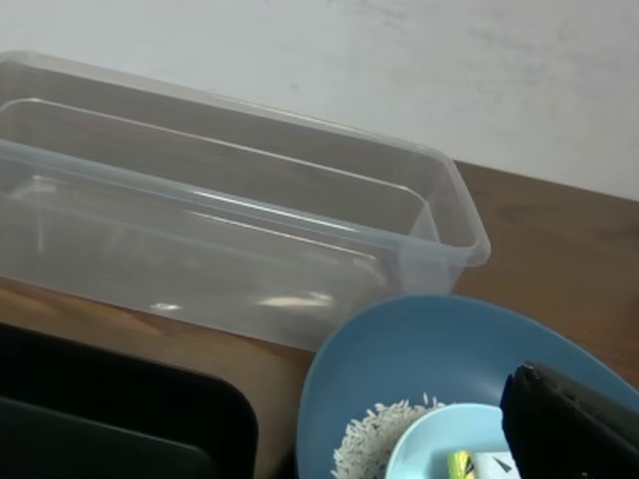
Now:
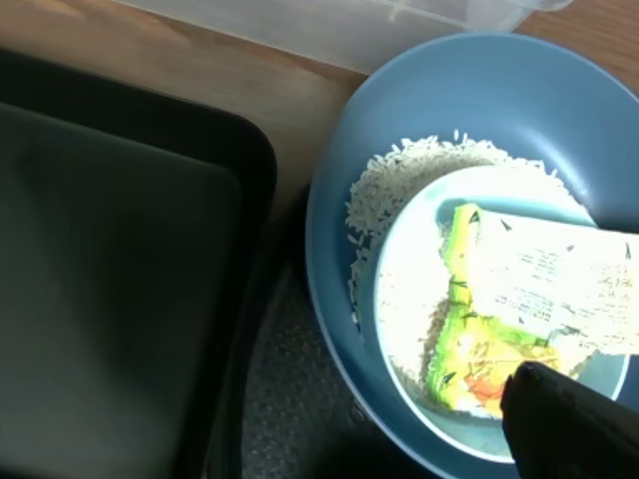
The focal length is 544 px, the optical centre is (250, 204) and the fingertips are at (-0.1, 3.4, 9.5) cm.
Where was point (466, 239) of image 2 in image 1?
out of view
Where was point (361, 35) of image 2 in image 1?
[307, 315]
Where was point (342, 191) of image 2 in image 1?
[327, 459]
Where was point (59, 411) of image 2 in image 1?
out of view
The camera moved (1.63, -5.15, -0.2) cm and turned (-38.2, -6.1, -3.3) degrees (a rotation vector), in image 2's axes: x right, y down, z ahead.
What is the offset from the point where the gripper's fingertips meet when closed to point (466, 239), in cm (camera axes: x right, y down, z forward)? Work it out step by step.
Match in image 1: out of view, so can't triangulate
Depth ≈ 24.5 cm
Right of the camera = (x - centre x) * depth / focal length = (466 - 250) * 24.5 / 544 = 9.7 cm
Down from the camera = (y - centre y) * depth / focal length = (239 - 204) * 24.5 / 544 = 1.6 cm
From the fingertips = (right, down, depth) - fingertips = (9.7, 1.6, 24.5) - (-0.1, 3.4, 9.5) = (9.8, -1.8, 15.0) cm
If I closed now, would that point be between the fingertips? no
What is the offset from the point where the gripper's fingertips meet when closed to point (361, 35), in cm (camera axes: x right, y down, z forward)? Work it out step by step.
Match in image 1: (307, 315)
Lens distortion: small
Without the rotation = (307, 315) rotated by (38.2, 6.1, 3.3) degrees = (381, -65)
Disparity in y = -65 - 35 = -100 px
Pixels from centre = -65 - 204 = -269 px
Depth = (focal length * move down - pixels from centre * move ahead) / disparity = (544 * (-5.15) - (-269) * (-0.2)) / (-100) = (-2801.6 - 53.8) / (-100) = -2855.4 / (-100) = 28.6 cm
Right of the camera = (x - centre x) * depth / focal length = (361 - 250) * 28.6 / 544 = 5.8 cm
Down from the camera = (y - centre y) * depth / focal length = (35 - 204) * 28.6 / 544 = -8.9 cm
From the fingertips = (right, down, depth) - fingertips = (5.8, -8.9, 28.6) - (-0.1, 3.4, 9.5) = (5.9, -12.3, 19.1) cm
If I closed now, would that point be between the fingertips? no
